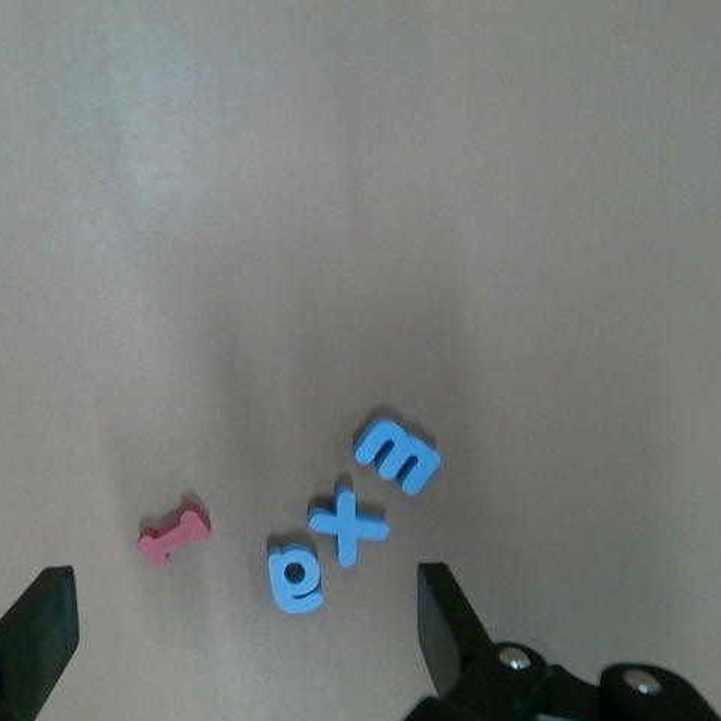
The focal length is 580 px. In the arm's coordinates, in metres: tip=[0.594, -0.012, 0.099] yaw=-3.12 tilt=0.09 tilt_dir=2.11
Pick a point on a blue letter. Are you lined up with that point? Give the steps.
Blue letter: at (400, 457)
Where the gripper would land: (248, 446)
Error right in the picture ≈ 0.070 m
Error up in the picture ≈ -0.006 m
Picture right, in the arm's axes = (cos(yaw), sin(yaw)) = (cos(-3.12), sin(-3.12)) = (-1.000, -0.022)
Picture up, in the arm's axes = (-sin(yaw), cos(yaw)) = (0.022, -1.000)
Move = error right × picture right + error up × picture up = 0.070 × (-1.000, -0.022) + (-0.006) × (0.022, -1.000) = (-0.070, 0.004) m
Target = tip + move = (0.594, -0.012) + (-0.070, 0.004) = (0.524, -0.008) m
Distance to move = √((-0.070)² + 0.004²) = 0.070 m
Lined up (within 0.02 m)? 0.070 ≥ 0.02, so no
